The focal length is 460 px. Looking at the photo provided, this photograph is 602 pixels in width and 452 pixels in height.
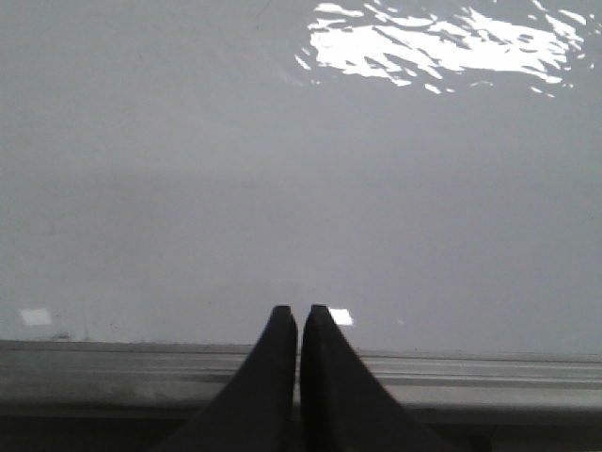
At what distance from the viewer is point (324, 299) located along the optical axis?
0.519 ft

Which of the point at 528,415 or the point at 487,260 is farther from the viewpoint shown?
the point at 487,260

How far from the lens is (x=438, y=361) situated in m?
0.153

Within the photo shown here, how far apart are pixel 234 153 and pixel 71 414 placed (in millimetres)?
93

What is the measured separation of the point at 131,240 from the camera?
0.506 feet

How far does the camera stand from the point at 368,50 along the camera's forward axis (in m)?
0.172

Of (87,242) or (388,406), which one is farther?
(87,242)

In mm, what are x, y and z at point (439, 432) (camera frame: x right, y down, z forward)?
(43, 70, 145)

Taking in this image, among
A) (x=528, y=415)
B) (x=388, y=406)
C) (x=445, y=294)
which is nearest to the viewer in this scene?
(x=388, y=406)

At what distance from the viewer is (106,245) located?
0.504ft

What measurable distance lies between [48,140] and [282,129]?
0.258 ft

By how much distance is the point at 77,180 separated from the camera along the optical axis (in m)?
0.155

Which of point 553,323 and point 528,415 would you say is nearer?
point 528,415

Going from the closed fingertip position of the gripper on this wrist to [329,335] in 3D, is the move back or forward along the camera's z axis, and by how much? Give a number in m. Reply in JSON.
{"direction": "back", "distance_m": 0.021}

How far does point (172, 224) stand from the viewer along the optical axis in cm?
15.7

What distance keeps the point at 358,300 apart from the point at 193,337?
0.057 meters

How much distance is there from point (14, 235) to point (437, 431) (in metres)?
0.148

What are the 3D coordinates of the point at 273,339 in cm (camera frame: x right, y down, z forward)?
(-0.6, 2.6, 9.3)

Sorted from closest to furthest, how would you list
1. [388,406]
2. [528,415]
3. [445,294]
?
1. [388,406]
2. [528,415]
3. [445,294]

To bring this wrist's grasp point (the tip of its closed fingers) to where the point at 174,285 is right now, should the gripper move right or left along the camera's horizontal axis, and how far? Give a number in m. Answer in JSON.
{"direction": "left", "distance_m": 0.042}

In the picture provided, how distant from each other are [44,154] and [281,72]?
85mm

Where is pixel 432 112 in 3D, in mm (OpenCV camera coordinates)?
(48, -35, 171)

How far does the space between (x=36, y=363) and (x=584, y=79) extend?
0.208 meters

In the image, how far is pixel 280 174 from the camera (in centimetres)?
16.3

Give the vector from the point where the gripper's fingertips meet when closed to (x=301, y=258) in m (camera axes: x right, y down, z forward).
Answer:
(0.000, -0.015, 0.044)

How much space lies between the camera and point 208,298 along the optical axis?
155 mm

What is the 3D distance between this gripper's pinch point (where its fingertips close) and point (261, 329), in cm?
4.0
